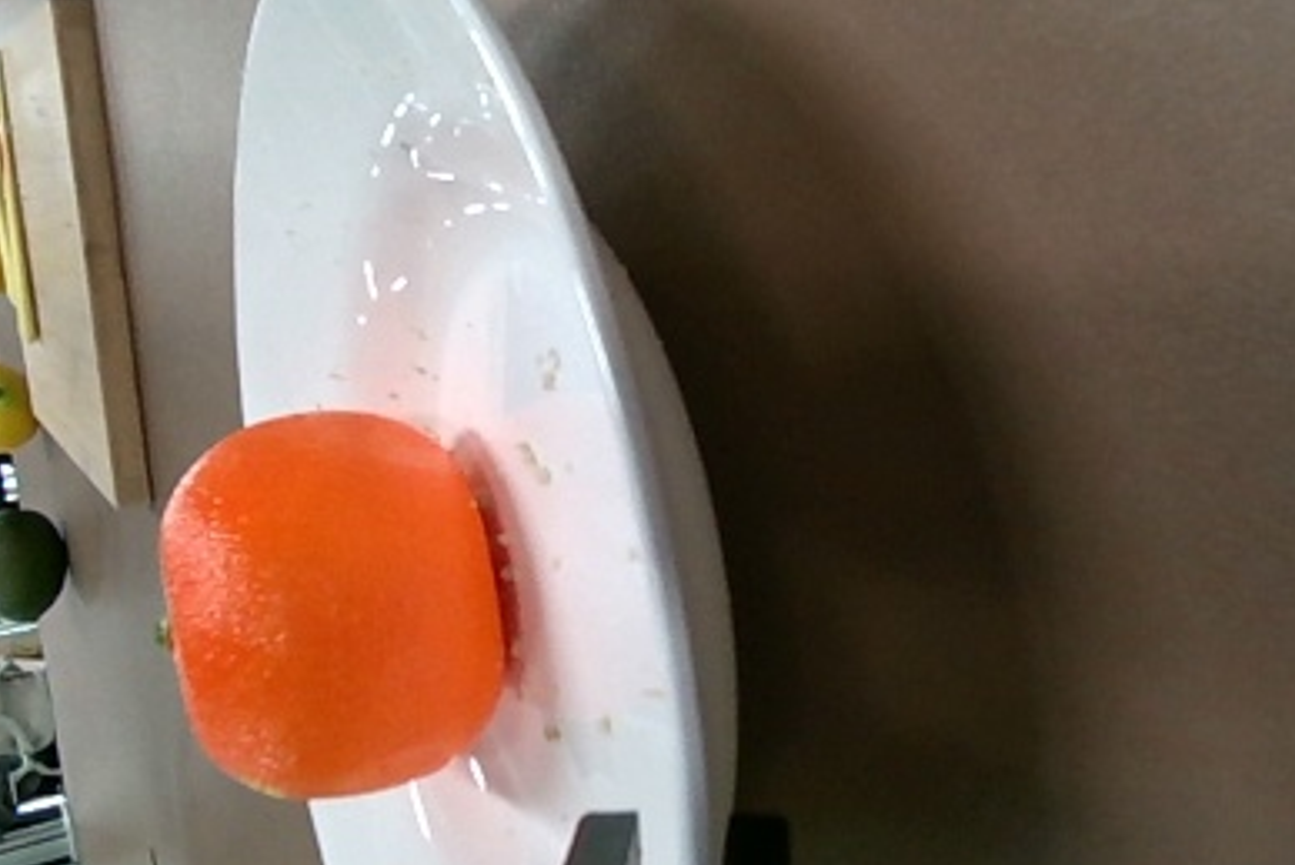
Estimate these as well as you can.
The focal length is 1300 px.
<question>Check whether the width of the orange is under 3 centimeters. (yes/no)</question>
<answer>No</answer>
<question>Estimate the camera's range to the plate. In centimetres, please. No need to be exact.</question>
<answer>23</answer>
